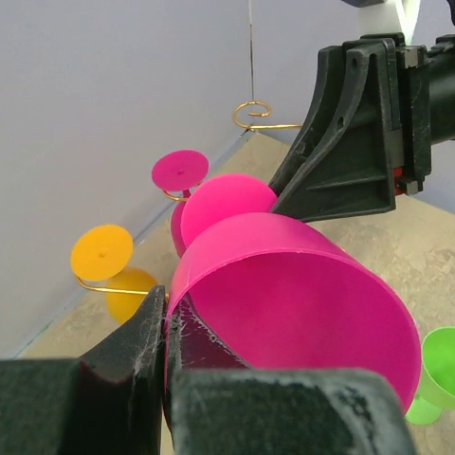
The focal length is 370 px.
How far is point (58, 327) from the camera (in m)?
0.689
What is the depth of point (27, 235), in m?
0.590
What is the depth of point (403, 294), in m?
0.626
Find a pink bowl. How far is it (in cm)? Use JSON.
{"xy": [290, 302], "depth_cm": 17.9}
